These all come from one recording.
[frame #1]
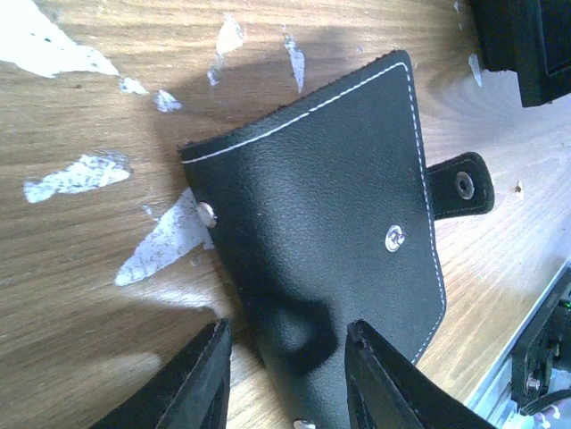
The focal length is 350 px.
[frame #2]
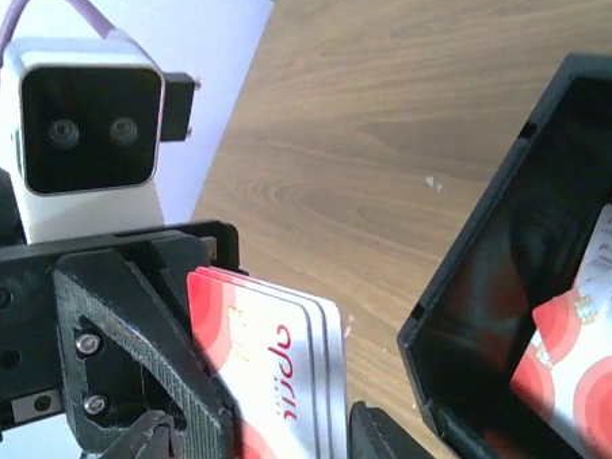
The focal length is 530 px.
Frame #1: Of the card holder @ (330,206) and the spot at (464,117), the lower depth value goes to the card holder @ (330,206).
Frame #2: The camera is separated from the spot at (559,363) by twenty-five centimetres.
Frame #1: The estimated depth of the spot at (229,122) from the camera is nine centimetres.
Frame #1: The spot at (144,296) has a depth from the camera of eight centimetres.
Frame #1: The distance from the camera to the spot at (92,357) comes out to eight centimetres.
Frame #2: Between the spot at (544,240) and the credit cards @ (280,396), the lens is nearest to the credit cards @ (280,396).
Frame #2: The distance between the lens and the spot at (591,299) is twenty-four centimetres.
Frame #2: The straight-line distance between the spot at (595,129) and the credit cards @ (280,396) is nineteen centimetres.
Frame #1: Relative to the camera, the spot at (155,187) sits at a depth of eight centimetres.
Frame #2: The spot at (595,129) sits twenty-three centimetres from the camera.
